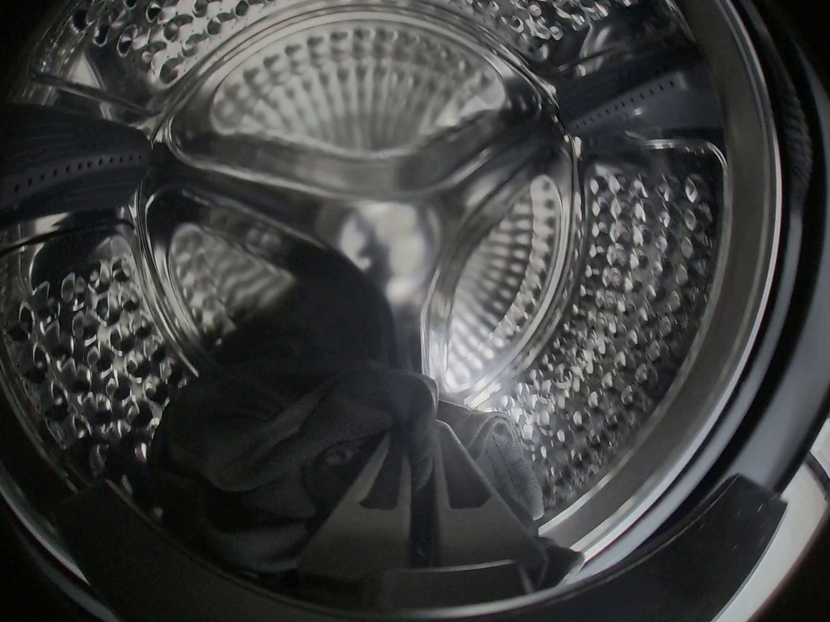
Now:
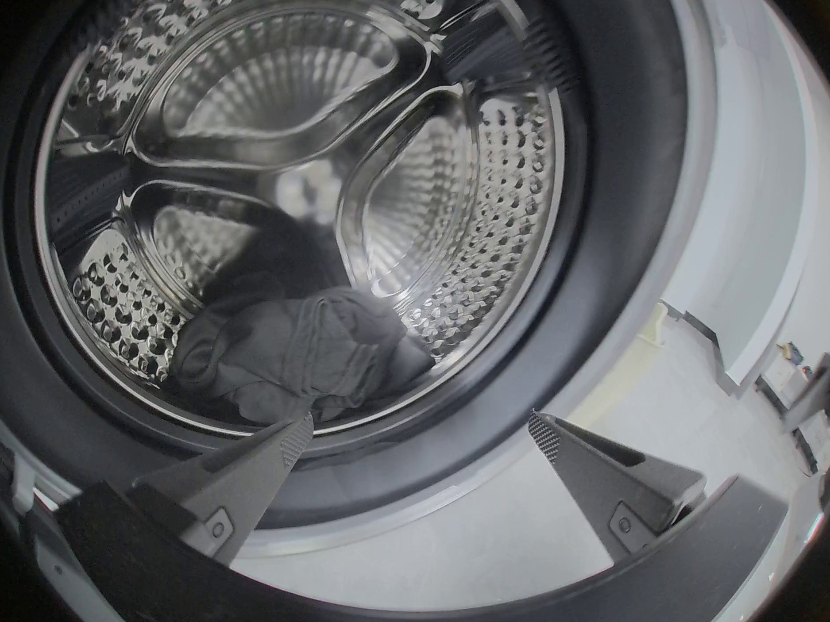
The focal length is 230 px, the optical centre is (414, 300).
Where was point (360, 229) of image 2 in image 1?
[450, 302]
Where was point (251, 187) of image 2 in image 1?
[308, 223]
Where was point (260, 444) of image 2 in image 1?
on the gripper
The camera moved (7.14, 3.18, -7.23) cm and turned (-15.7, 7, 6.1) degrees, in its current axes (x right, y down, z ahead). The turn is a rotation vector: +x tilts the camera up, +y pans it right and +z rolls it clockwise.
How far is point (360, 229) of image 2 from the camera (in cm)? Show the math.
Match in image 1: (450, 302)
Lens distortion: small
Without the rotation = (450, 302) rotated by (15.7, -7, -6.1) degrees = (419, 235)
Disparity in x = 419 - 360 = 59 px
Pixels from centre = 419 - 414 = 5 px
Depth = (focal length * move right - pixels from centre * move ahead) / disparity = (230 * 7.14 - 5 * (-7.23)) / 59 = (1642.2 - (-36.15)) / 59 = 1678.35 / 59 = 28.4 cm
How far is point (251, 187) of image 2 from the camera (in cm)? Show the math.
Match in image 1: (308, 223)
Lens distortion: too large to triangulate
Estimated depth ≈ 20.6 cm
